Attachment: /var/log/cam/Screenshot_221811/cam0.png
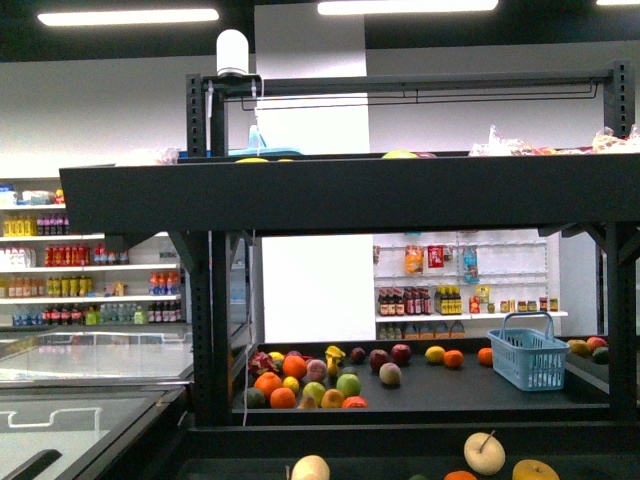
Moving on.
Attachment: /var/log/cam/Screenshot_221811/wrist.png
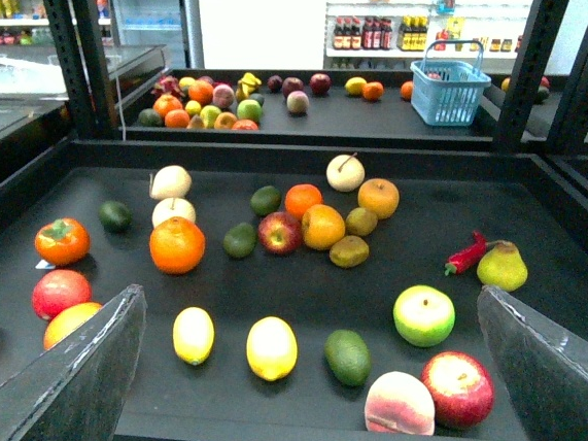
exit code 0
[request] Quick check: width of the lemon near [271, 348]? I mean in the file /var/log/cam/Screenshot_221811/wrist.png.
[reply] around 2.7 in
